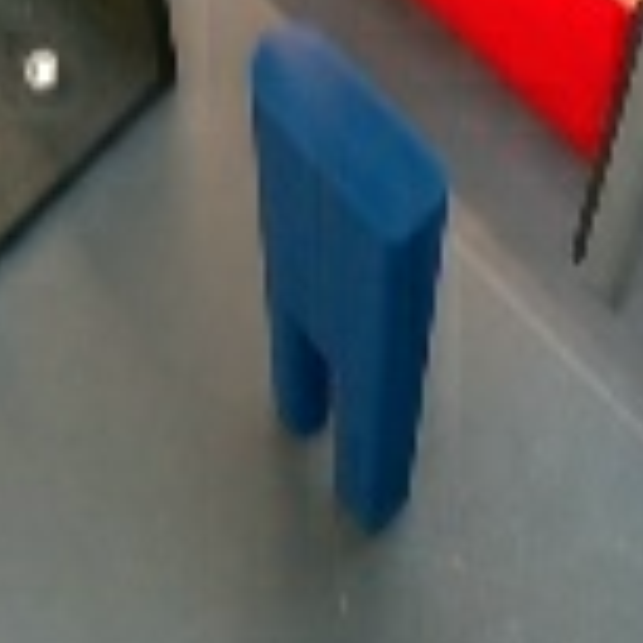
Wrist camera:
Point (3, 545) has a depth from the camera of 244 millimetres.
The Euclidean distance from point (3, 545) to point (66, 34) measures 115 millimetres.
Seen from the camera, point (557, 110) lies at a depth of 279 millimetres.
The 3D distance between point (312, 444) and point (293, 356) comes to 31 millimetres.
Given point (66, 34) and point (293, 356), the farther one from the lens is point (66, 34).
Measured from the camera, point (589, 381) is 256 millimetres away.
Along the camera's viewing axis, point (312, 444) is 252 millimetres out.
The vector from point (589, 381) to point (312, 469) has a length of 74 millimetres.
